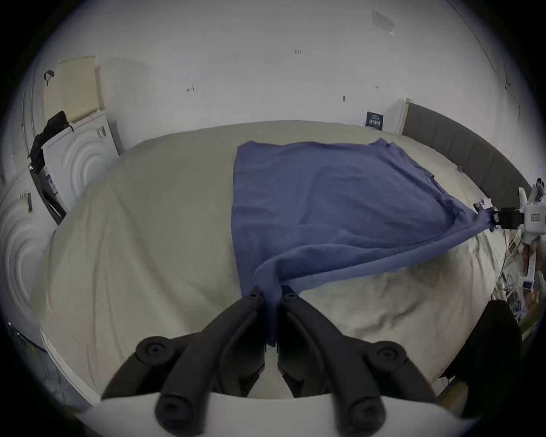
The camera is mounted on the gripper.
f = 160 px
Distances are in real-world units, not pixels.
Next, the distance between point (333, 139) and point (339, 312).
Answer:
About 596mm
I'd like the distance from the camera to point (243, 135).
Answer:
About 584mm
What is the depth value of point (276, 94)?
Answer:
About 781mm
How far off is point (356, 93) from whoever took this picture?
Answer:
About 795mm
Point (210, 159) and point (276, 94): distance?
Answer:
About 719mm
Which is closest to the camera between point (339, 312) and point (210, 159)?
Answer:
Point (339, 312)
